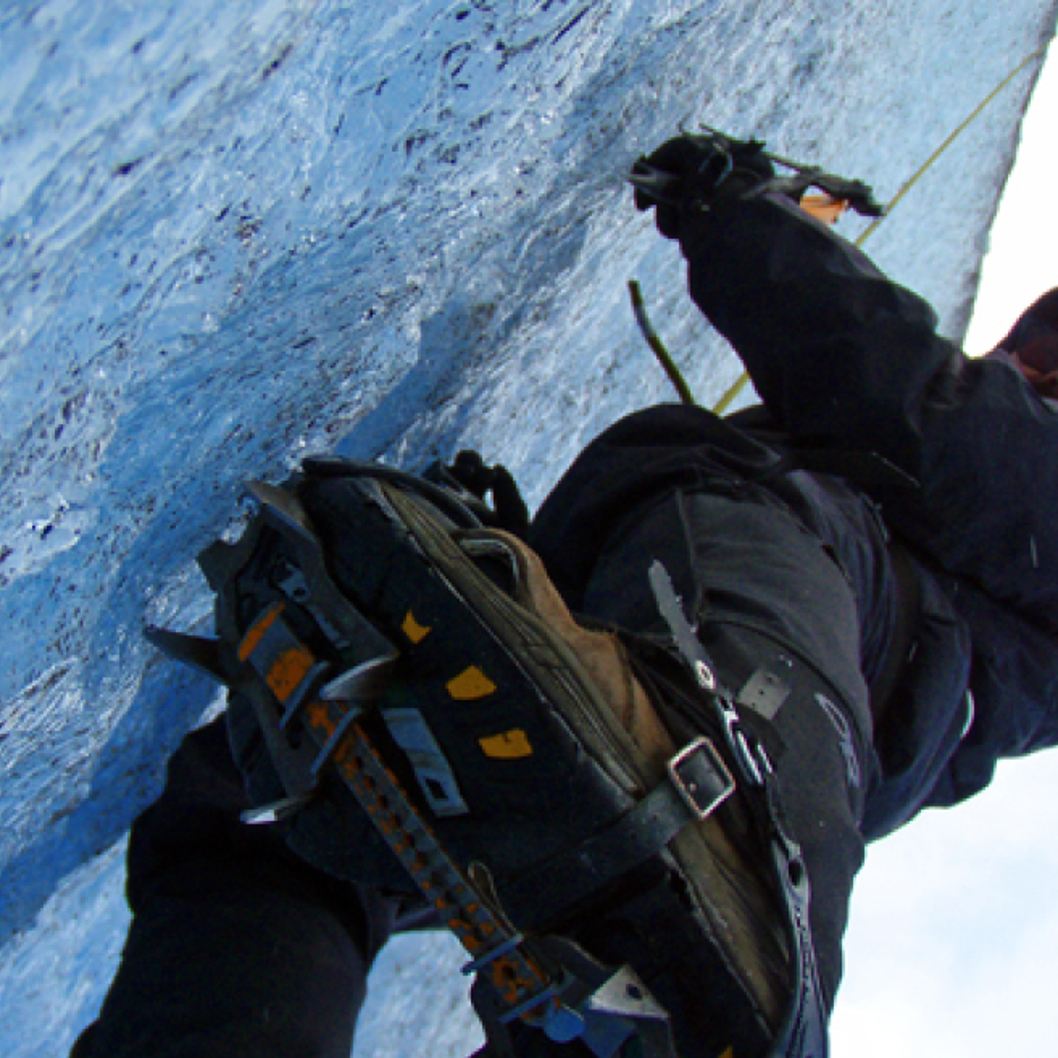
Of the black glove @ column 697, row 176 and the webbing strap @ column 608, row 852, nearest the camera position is the webbing strap.
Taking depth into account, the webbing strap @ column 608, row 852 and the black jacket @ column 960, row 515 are 48 cm apart.
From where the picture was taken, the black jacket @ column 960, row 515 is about 94 cm away.
